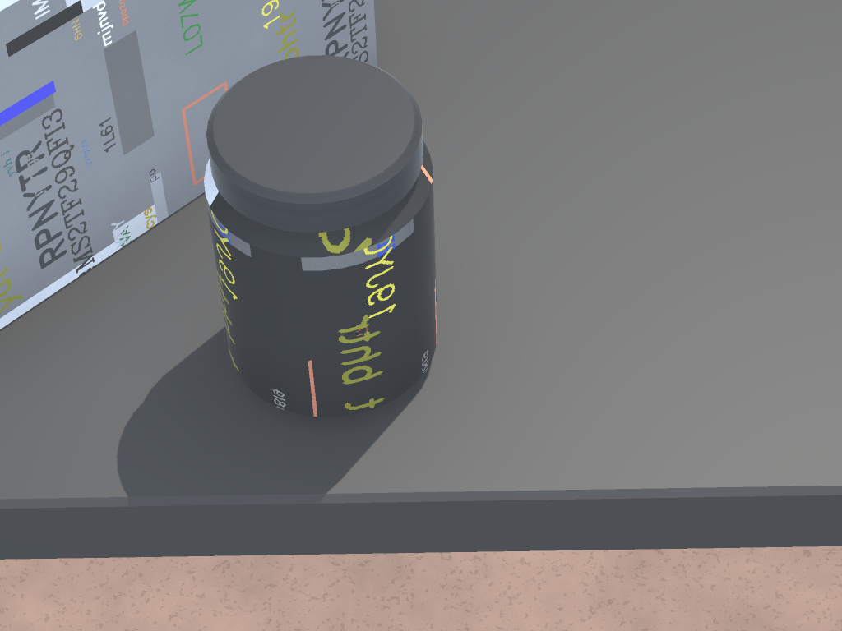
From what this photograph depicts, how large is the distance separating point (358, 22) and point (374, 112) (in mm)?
134

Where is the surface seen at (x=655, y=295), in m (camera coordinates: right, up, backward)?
(0.074, 0.006, -0.622)

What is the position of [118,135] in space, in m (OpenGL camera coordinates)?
(-0.093, 0.056, -0.610)

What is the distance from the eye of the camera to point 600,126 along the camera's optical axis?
0.674 meters

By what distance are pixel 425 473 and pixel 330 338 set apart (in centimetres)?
5.2

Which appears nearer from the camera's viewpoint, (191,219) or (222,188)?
(222,188)

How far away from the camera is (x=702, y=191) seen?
65.2 cm

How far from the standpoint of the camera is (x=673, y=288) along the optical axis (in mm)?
624

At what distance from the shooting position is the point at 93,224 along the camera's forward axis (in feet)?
2.047

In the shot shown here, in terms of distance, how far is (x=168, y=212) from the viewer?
2.127 feet

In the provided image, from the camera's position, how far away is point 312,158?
1.738 ft

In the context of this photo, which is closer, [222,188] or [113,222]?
[222,188]

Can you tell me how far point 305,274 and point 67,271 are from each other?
12.0 centimetres

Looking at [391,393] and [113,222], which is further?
[113,222]

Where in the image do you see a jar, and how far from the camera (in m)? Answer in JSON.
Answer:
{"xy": [323, 234], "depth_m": 0.533}

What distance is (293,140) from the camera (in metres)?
0.535

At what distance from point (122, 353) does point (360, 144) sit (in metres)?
0.124

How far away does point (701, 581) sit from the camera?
54.73 inches
